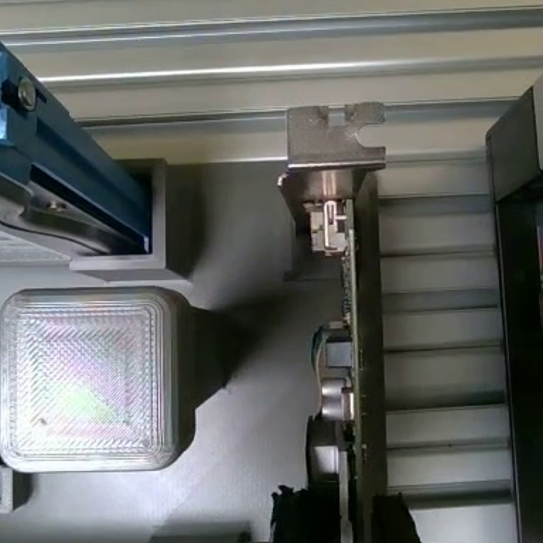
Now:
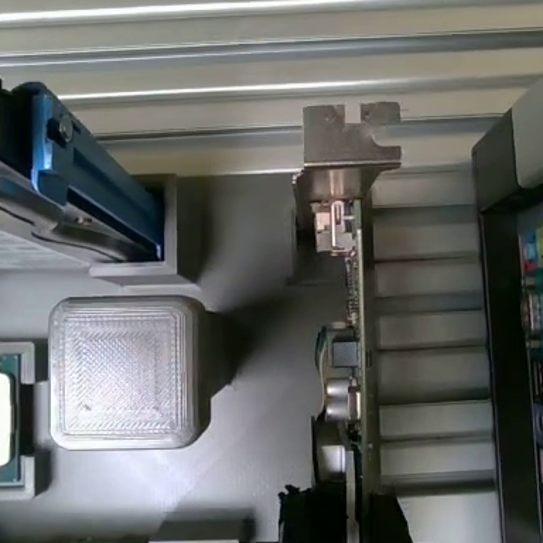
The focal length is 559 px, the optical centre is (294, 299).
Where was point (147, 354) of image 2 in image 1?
[117, 357]
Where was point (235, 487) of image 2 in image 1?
[230, 498]
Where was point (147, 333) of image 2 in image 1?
[116, 331]
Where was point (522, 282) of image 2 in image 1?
[541, 277]
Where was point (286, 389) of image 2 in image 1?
[285, 393]
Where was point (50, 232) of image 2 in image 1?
[18, 219]
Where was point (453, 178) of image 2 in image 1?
[466, 166]
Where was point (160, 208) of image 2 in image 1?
[147, 197]
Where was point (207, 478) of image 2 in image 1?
[200, 489]
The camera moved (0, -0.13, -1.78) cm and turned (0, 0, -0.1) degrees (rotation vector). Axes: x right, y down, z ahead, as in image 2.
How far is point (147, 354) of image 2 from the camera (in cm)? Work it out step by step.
Match in image 1: (117, 357)
Lens distortion: small
Without the rotation = (117, 357) rotated by (0, 0, 0.1) degrees = (117, 357)
Disparity in x = 117 - 147 = -30 px
Pixels from centre = 117 - 294 = -177 px
Depth = (focal length × move right - pixels from centre × move ahead) / disparity = (559 × 0 - (-177) × (-1.78)) / (-30) = (0 - 315.06) / (-30) = -315.06 / (-30) = 10.5 cm
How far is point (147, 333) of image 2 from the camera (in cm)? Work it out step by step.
Match in image 1: (116, 331)
Lens distortion: small
Without the rotation = (116, 331) rotated by (0, 0, 0.1) degrees = (116, 331)
Disparity in x = 116 - 147 = -31 px
Pixels from centre = 116 - 294 = -178 px
Depth = (focal length × move right - pixels from centre × move ahead) / disparity = (559 × 0 - (-178) × (-1.78)) / (-31) = (0 - 316.84) / (-31) = -316.84 / (-31) = 10.2 cm
